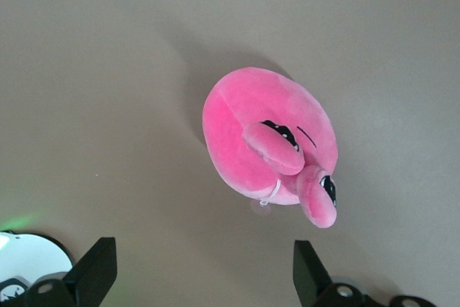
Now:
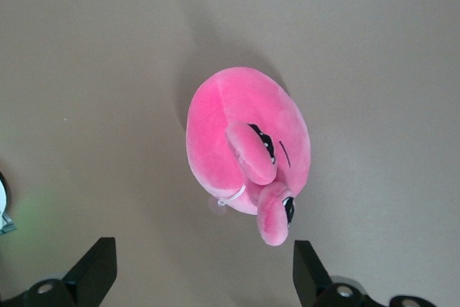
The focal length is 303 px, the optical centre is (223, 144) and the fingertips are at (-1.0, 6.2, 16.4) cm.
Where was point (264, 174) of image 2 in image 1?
[292, 164]
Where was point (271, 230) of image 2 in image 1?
[318, 213]
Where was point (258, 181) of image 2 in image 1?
[289, 172]
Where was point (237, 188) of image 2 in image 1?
[272, 184]
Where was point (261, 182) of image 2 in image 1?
[292, 172]
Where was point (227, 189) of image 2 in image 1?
[264, 189]
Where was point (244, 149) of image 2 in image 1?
[265, 148]
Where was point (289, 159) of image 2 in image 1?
[312, 140]
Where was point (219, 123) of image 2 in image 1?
[235, 130]
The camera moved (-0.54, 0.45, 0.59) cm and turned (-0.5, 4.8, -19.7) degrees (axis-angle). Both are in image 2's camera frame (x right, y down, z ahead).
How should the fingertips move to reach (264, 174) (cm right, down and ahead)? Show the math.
Same point in image 1: (292, 164)
Lens distortion: small
With the camera's turn undone = (292, 164) rotated by (0.5, -4.8, 19.7) degrees = (256, 179)
Shift in x = 256 - 264 = -8 px, too small to triangulate
Estimated depth ≈ 25.9 cm
Right of the camera = (x - centre x) * depth / focal length = (264 - 223) * 25.9 / 303 = 3.5 cm
Down from the camera = (y - centre y) * depth / focal length = (174 - 144) * 25.9 / 303 = 2.6 cm
Offset = (right, down, depth) - fingertips = (3.5, 2.6, 25.9) - (-1.0, 6.2, 16.4) = (4.5, -3.6, 9.5) cm
Is that point where the fingertips would close? no
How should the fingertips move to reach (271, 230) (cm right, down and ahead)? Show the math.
Same point in image 1: (318, 213)
Lens distortion: small
With the camera's turn undone = (318, 213) rotated by (0.5, -4.8, 19.7) degrees = (264, 232)
Shift in x = 264 - 271 = -7 px, too small to triangulate
Estimated depth ≈ 28.4 cm
Right of the camera = (x - centre x) * depth / focal length = (271 - 223) * 28.4 / 303 = 4.5 cm
Down from the camera = (y - centre y) * depth / focal length = (230 - 144) * 28.4 / 303 = 8.1 cm
Offset = (right, down, depth) - fingertips = (4.5, 8.1, 28.4) - (-1.0, 6.2, 16.4) = (5.5, 1.9, 12.0) cm
Is that point where the fingertips would close? no
